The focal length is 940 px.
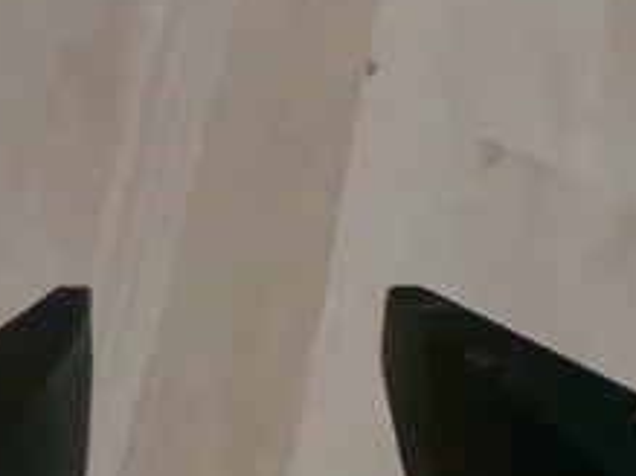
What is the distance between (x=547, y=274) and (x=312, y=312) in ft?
0.294

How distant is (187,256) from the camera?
0.836ft

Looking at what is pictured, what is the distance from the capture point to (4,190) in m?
0.231

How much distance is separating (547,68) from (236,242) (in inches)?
5.52

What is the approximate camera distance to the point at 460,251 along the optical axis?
1.001ft

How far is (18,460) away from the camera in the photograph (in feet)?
0.227

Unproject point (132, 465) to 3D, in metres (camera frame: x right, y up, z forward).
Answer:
(-0.047, -0.057, 0.237)

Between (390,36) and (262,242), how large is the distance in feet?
0.280

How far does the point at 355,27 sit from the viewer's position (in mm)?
300

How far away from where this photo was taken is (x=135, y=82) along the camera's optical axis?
256 mm

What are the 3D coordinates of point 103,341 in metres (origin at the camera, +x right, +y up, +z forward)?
(-0.055, -0.026, 0.238)

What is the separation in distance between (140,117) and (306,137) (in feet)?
0.174

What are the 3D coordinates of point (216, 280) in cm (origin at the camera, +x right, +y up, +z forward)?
(-2.9, -1.1, 25.8)

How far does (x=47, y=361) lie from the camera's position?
8.1 centimetres

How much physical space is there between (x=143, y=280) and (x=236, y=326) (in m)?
0.029

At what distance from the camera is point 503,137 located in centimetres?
32.4

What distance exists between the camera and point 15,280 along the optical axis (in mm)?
228
